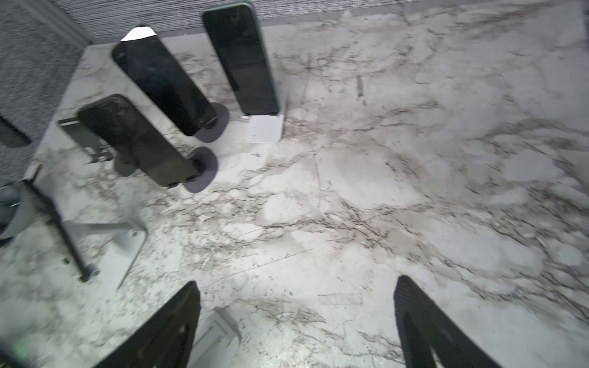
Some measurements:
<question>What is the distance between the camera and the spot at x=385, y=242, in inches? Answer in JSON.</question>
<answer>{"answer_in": 10.9}</answer>
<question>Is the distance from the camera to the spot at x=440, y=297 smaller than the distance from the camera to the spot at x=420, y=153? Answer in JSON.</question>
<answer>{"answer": true}</answer>
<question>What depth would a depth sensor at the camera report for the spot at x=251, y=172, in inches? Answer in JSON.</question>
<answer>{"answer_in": 14.2}</answer>
